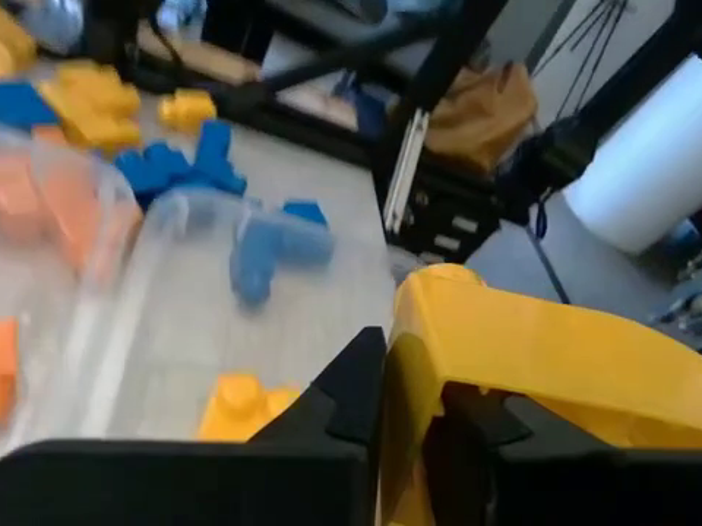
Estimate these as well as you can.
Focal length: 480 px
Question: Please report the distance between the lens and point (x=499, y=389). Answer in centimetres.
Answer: Around 7.4 centimetres

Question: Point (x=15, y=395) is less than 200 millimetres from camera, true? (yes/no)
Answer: No

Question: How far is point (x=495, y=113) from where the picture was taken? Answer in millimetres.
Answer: Around 1357 millimetres

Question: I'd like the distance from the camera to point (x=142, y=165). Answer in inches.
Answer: Around 16.8 inches

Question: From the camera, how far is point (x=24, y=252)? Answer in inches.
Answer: Around 14.0 inches

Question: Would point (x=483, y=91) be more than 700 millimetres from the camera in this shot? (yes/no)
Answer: Yes

